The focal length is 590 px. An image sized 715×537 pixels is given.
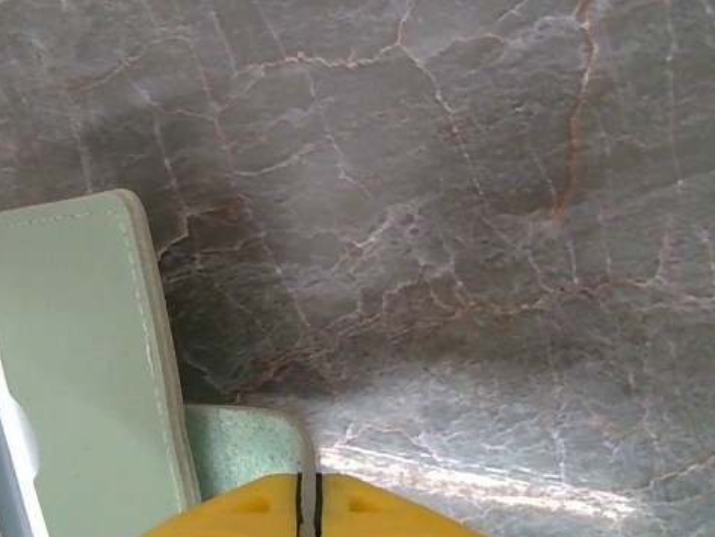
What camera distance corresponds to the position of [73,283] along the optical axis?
0.12 meters

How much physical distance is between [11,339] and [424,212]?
0.10 meters

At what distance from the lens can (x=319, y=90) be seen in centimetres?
11.7

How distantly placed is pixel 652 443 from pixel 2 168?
15.6 centimetres

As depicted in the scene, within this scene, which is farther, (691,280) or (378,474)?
(378,474)

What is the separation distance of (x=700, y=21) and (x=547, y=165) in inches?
1.25

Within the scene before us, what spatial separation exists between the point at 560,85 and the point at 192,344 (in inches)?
3.67

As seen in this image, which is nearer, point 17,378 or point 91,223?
point 91,223

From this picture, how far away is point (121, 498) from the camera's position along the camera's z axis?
12.8 centimetres

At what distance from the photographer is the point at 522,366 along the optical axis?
0.387 ft

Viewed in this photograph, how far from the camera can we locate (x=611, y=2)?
0.10 m

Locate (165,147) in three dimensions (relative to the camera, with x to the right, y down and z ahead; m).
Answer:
(-0.042, -0.026, 0.127)

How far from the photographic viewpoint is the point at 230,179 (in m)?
0.12

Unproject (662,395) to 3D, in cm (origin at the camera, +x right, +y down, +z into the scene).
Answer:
(5.7, 2.4, 11.3)

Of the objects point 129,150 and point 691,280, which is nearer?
point 691,280

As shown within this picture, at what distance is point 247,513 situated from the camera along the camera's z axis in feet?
0.25

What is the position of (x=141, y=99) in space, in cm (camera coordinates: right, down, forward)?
(-4.7, -3.7, 12.6)

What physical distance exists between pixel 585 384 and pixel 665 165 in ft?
0.14

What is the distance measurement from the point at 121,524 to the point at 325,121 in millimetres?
102

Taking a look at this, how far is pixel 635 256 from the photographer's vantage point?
110 millimetres

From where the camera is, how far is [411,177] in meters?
0.12
